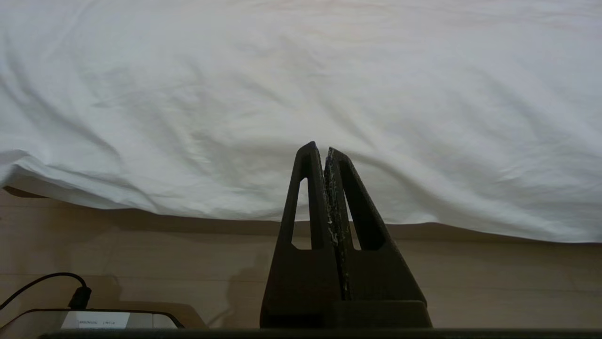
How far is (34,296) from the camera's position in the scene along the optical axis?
723 millimetres

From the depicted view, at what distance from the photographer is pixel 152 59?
1.186 feet

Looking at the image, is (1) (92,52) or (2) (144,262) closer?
(1) (92,52)

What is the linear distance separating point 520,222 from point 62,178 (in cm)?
60.6

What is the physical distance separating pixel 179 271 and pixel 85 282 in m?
0.227

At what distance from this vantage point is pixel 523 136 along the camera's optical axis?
0.368 m

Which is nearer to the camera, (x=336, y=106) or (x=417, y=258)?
(x=336, y=106)

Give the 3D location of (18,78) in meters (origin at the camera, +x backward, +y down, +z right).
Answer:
(-0.370, -0.113, -0.348)

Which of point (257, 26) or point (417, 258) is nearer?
point (257, 26)

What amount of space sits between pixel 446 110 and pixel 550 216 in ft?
0.750

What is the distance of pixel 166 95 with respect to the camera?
36.3cm

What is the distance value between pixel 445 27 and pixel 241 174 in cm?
31.9

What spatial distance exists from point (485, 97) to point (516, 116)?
4.5 cm

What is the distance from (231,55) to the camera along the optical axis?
0.362 meters

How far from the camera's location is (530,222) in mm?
420

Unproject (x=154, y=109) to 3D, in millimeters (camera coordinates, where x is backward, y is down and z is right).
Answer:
(-365, -74, -179)

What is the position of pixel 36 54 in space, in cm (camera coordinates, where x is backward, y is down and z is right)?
(-36.8, -14.2, -32.3)

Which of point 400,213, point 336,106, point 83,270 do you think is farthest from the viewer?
point 83,270

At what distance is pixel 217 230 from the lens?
2.747ft

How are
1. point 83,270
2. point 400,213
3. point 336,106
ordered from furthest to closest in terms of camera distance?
point 83,270, point 400,213, point 336,106

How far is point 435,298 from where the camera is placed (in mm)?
745

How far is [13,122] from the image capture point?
1.255 feet

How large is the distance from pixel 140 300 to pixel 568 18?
3.147 ft
